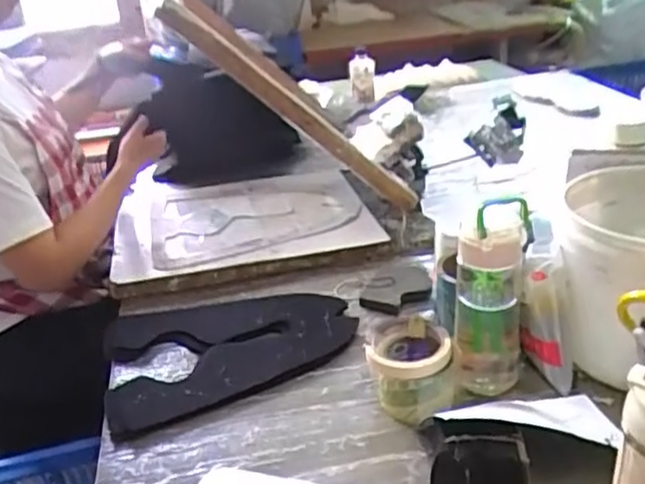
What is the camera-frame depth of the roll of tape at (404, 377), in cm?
73.5
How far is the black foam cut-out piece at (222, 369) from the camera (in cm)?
87.5
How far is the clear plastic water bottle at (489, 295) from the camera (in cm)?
73.5
